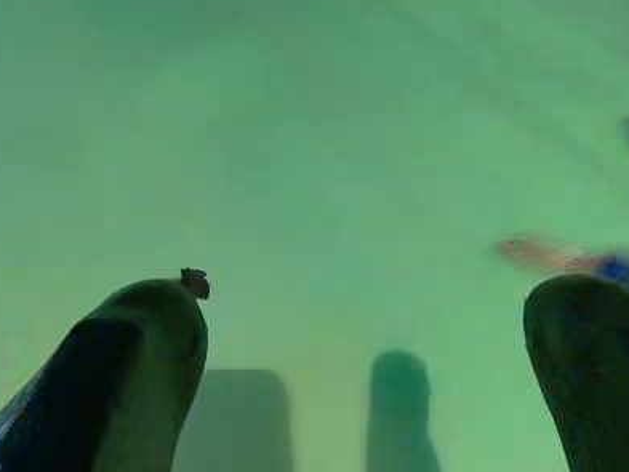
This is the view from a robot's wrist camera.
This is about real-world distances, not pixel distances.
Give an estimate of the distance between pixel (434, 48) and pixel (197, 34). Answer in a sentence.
Between pixel (434, 48) and pixel (197, 34), the distance is 103mm.
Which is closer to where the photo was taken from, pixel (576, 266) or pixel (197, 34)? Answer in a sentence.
Of pixel (576, 266) and pixel (197, 34), nearest the camera position is pixel (576, 266).
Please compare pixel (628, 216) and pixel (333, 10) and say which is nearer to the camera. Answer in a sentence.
Measured from the camera, the closer of pixel (628, 216) and pixel (333, 10) is pixel (628, 216).
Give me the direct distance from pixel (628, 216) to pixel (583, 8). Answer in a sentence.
A straight line from pixel (628, 216) to pixel (583, 8) would be 122mm long.
